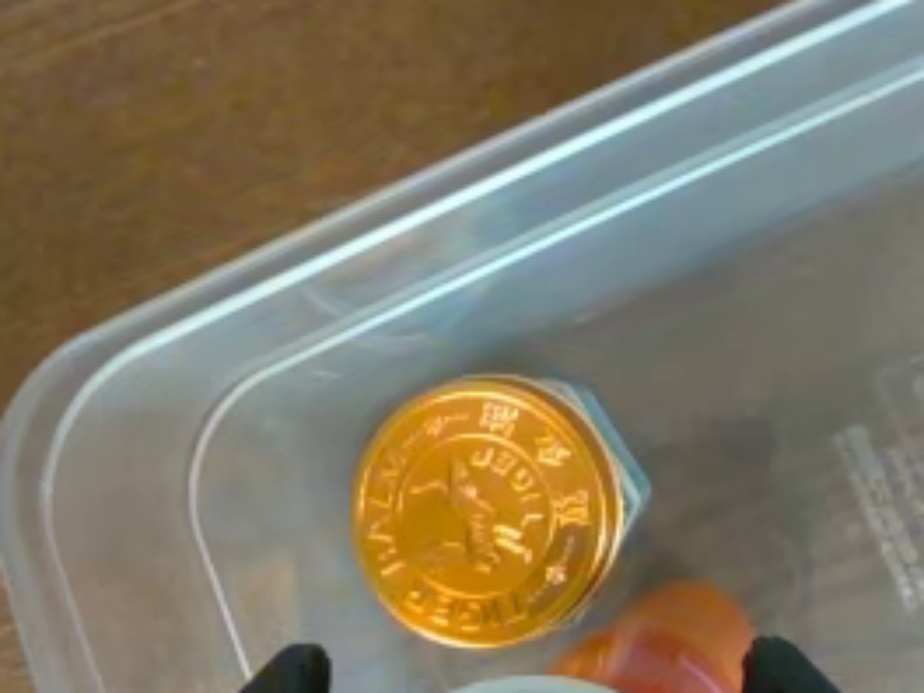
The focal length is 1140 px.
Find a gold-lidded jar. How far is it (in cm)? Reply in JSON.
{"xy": [495, 488], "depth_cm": 16.3}
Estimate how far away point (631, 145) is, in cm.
13.1
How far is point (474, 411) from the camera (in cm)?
16.5
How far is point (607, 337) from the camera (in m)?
0.220
